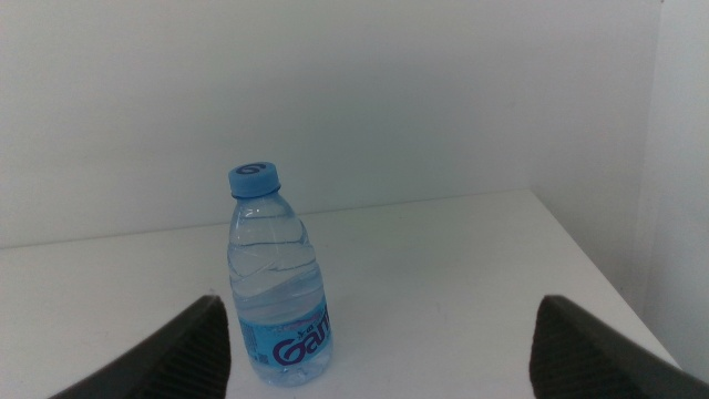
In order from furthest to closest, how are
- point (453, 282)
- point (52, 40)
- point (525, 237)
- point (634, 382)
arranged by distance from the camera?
point (52, 40)
point (525, 237)
point (453, 282)
point (634, 382)

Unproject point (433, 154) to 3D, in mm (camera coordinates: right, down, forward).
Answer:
(110, -60, 636)

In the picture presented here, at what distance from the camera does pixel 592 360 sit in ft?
0.304

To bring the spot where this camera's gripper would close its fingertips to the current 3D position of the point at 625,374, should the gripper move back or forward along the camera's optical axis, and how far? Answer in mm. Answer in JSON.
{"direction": "back", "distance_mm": 36}

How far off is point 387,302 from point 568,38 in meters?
0.372

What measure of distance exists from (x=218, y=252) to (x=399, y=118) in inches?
10.73

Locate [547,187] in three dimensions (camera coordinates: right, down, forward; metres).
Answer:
(0.261, -0.019, 0.654)

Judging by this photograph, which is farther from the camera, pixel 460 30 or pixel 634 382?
pixel 460 30

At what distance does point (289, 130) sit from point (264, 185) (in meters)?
0.304

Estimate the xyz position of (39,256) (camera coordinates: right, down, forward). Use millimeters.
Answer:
(-395, 70, 645)

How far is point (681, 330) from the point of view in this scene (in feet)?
1.904

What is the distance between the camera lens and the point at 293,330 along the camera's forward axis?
0.348m

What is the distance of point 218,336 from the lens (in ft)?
0.359

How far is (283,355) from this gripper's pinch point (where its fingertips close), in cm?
25.0

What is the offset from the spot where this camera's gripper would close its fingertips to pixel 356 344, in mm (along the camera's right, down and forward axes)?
(0, 83, 289)

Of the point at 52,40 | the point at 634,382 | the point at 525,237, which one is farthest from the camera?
the point at 52,40

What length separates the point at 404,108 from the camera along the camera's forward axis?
61.1cm

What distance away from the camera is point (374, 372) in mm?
374

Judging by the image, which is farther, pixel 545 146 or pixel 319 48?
pixel 545 146

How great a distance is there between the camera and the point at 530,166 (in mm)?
642

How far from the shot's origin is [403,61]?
0.588 m

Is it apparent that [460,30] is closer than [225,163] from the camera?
Yes

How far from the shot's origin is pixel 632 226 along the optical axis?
0.674 meters

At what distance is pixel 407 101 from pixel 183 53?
269 mm

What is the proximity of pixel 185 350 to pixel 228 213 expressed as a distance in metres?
0.592

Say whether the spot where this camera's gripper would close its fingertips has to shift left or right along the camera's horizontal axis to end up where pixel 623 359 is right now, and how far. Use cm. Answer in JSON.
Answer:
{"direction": "right", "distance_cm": 4.0}

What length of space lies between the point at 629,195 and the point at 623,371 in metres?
0.658
